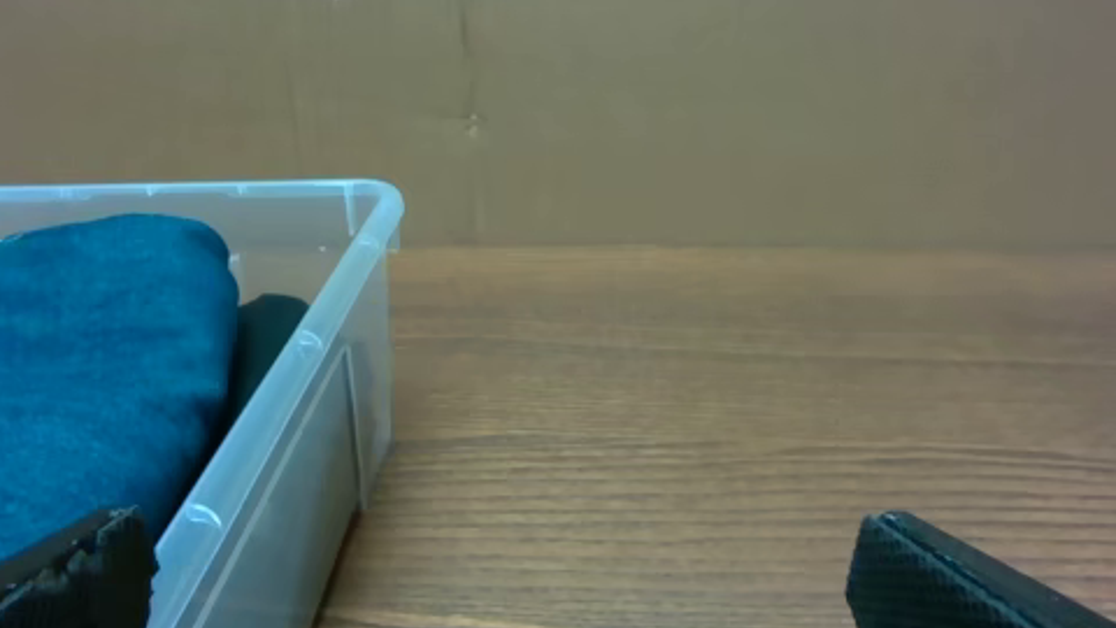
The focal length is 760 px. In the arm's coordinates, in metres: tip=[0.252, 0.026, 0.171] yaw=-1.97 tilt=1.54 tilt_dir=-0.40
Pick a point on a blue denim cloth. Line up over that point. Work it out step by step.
Blue denim cloth: at (3, 405)
Going straight down, the gripper lands: below the picture
Error right in the picture ~ -0.171 m
Error up in the picture ~ 0.135 m
Picture right, in the arm's axes = (cos(yaw), sin(yaw)) = (cos(-1.97), sin(-1.97)) = (-0.389, -0.921)
Picture up, in the arm's axes = (-sin(yaw), cos(yaw)) = (0.921, -0.389)
Move = error right * picture right + error up * picture up = -0.171 * (-0.389, -0.921) + 0.135 * (0.921, -0.389) = (0.191, 0.105) m
Goal = tip + move = (0.252, 0.026) + (0.191, 0.105) = (0.443, 0.131) m
Distance to move = sqrt(0.191**2 + 0.105**2) = 0.218 m
Lined up before moving (within 0.02 m)? 0.218 >= 0.02, so no
